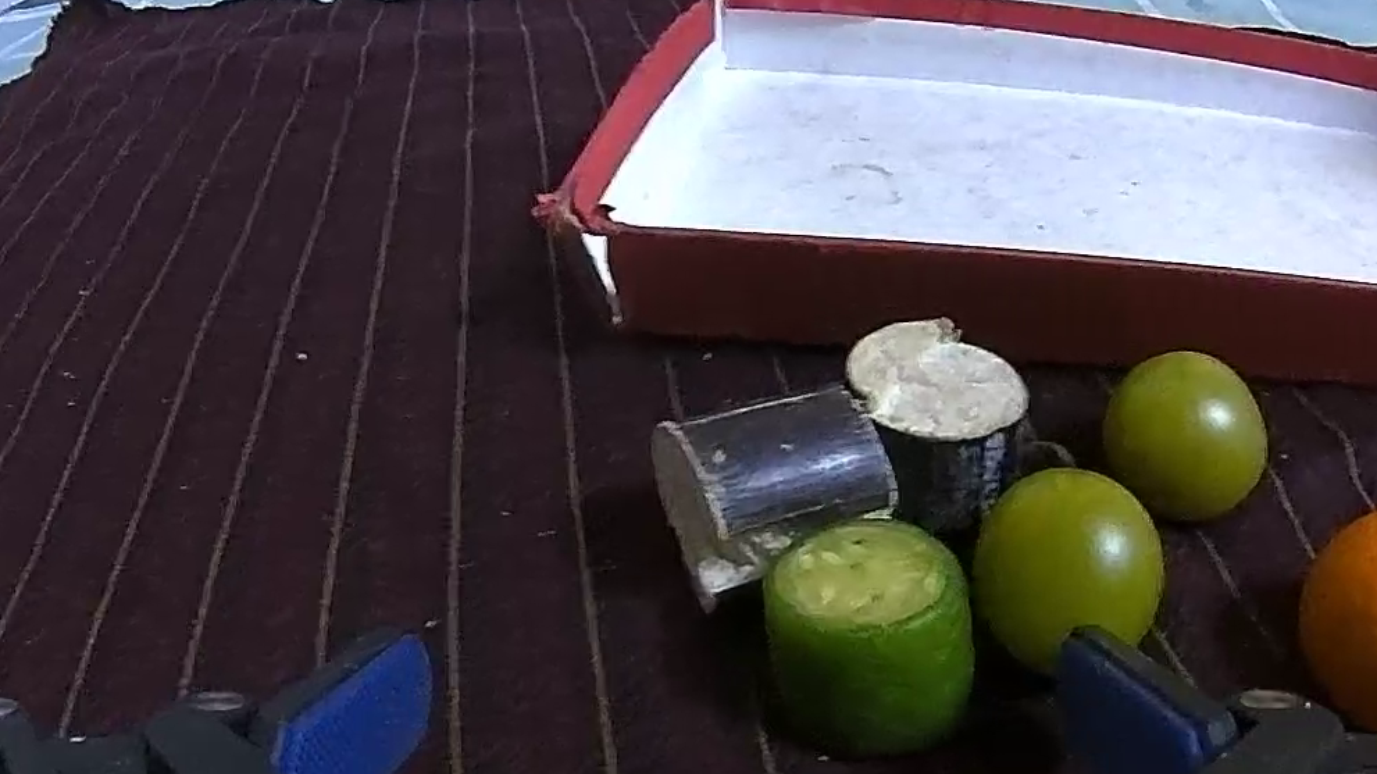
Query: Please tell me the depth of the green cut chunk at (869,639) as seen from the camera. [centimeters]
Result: 15.0 cm
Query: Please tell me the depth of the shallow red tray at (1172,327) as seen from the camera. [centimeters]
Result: 22.3 cm
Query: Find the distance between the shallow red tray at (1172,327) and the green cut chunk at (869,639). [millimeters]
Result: 119 mm
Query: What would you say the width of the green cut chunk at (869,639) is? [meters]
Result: 0.031 m
